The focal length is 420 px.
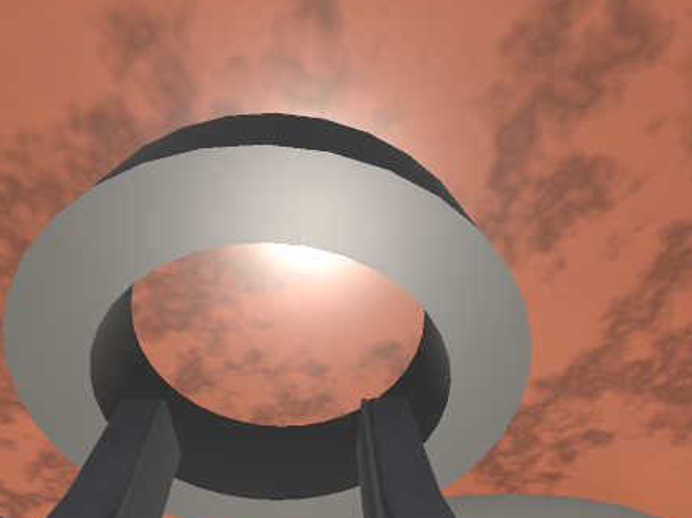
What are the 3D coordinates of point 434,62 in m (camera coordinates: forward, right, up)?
(0.082, 0.016, 0.036)

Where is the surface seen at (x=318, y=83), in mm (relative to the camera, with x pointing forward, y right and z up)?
(82, -6, 33)

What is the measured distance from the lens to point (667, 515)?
0.167 m

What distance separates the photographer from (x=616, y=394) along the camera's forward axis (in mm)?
131

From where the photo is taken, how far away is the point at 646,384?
0.424 feet

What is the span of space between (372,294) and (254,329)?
1.27 inches

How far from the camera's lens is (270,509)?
10.8 cm

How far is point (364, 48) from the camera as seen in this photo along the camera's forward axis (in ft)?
0.262

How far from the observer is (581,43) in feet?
0.273

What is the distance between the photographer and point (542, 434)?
0.452 feet

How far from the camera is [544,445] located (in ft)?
0.461

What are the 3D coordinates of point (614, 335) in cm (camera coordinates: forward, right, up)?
(11.9, 7.1, -2.1)

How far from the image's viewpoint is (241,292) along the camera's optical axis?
0.337 ft
